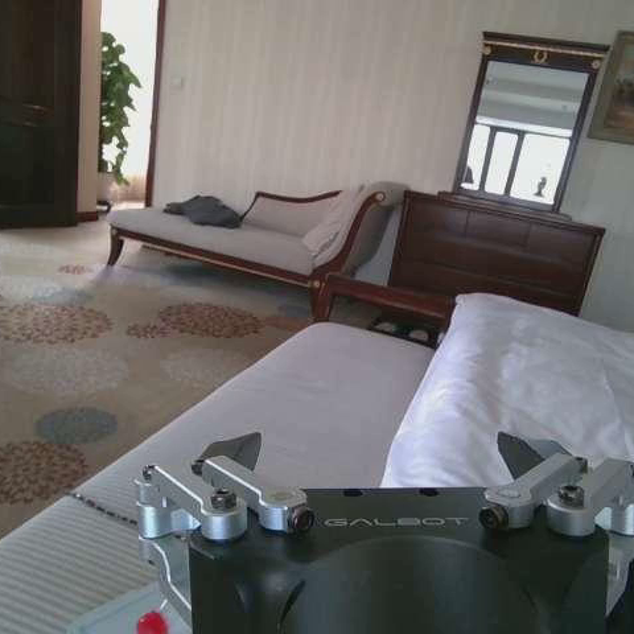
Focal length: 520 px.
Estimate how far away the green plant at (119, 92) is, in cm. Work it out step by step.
Physical size ≈ 127.8 cm
Edges: (118, 182), (121, 44)
Apparent size = √((121 − 118)² + (182 − 44)²) = 138 px
Depth = focal length × physical size ÷ apparent size = 520 × 127.8 ÷ 138 = 481.6 cm
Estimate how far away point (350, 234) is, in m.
3.00
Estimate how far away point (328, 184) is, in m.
3.72
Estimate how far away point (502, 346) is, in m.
1.26
